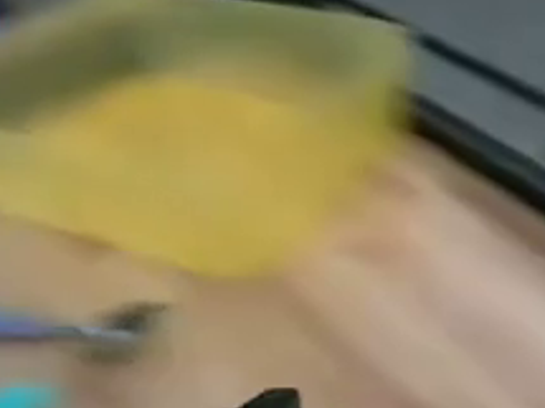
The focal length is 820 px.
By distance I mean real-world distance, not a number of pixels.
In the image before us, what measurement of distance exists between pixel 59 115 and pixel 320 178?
240 mm

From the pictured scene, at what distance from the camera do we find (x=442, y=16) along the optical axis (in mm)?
2796

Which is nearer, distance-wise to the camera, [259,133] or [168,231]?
[168,231]

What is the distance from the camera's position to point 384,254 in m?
0.437

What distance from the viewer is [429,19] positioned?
9.164 feet

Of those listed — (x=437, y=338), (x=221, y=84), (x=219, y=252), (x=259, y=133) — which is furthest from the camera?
(x=221, y=84)

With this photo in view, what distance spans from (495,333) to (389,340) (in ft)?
0.165

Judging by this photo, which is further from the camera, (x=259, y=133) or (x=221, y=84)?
(x=221, y=84)

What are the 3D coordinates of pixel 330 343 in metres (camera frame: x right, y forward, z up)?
(0.028, 0.390, -0.066)

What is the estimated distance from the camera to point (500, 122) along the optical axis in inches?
86.91

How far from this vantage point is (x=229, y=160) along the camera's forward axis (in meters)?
0.544

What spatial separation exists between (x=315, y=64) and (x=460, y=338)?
24.1 centimetres

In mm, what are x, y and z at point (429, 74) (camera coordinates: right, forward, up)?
(475, 2497, 388)

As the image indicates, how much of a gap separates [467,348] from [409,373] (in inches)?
1.18

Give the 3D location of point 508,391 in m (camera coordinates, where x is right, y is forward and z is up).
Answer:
(0.101, 0.343, -0.081)

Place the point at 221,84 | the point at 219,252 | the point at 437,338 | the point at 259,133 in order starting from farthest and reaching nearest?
the point at 221,84 → the point at 259,133 → the point at 219,252 → the point at 437,338

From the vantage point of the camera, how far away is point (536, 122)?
2.176m

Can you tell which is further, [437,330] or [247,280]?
[247,280]

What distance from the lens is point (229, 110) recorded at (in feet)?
1.969

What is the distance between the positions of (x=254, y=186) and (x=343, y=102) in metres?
0.080

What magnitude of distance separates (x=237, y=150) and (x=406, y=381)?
23.6 centimetres

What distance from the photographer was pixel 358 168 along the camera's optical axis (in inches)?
19.34

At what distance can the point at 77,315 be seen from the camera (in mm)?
444
